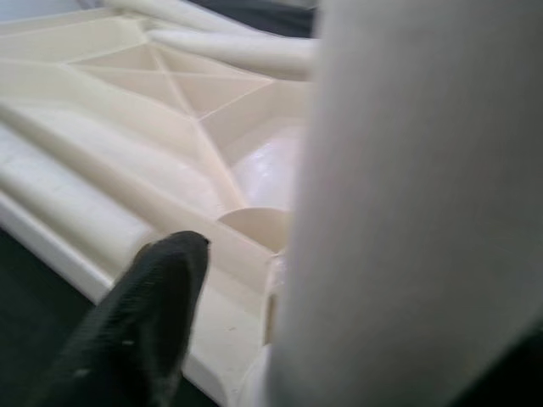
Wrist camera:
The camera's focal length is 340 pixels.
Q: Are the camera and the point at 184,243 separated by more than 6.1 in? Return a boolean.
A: False
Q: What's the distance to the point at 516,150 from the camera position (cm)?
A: 4.7
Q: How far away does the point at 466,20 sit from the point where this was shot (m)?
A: 0.049
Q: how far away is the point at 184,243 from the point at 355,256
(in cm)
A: 4.7
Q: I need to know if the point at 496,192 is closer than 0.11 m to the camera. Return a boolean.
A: True
